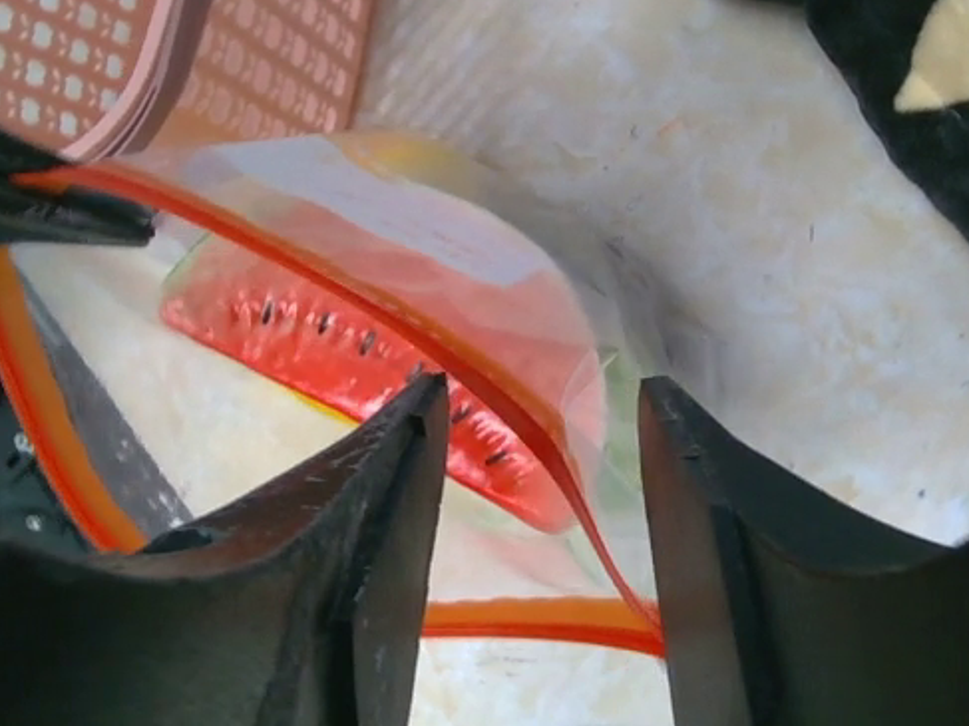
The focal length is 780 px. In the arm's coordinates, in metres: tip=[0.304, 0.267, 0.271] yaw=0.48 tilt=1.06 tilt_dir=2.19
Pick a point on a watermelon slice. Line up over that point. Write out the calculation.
Watermelon slice: at (231, 299)
Where the gripper would land: (672, 397)
Error right in the picture ≈ -0.116 m
Error up in the picture ≈ 0.028 m
Picture right, in the arm's axes = (cos(yaw), sin(yaw)) = (cos(0.48), sin(0.48)) = (0.887, 0.462)
Picture up, in the arm's axes = (-sin(yaw), cos(yaw)) = (-0.462, 0.887)
Move = error right * picture right + error up * picture up = -0.116 * (0.887, 0.462) + 0.028 * (-0.462, 0.887) = (-0.116, -0.029) m
Goal = tip + move = (0.304, 0.267) + (-0.116, -0.029) = (0.188, 0.238) m
Distance to move = sqrt((-0.116)^2 + (-0.029)^2) = 0.120 m
Lined up to begin with (within 0.02 m)? 0.120 >= 0.02, so no
